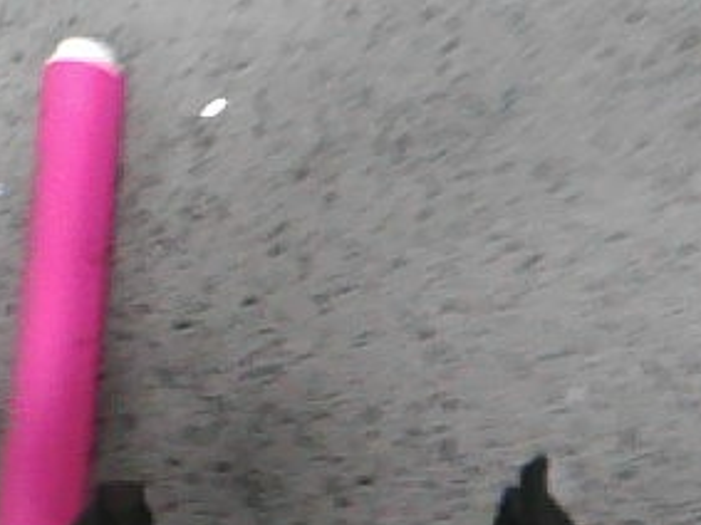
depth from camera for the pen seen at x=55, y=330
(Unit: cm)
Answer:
Approx. 22.7 cm
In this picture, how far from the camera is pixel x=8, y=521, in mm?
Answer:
Approx. 221 mm
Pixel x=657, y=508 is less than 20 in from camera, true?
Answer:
Yep
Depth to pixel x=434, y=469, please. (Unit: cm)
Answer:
Approx. 23.7 cm
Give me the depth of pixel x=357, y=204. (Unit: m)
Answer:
Approx. 0.248 m
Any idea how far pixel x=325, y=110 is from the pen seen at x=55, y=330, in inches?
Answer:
Approx. 2.8 in
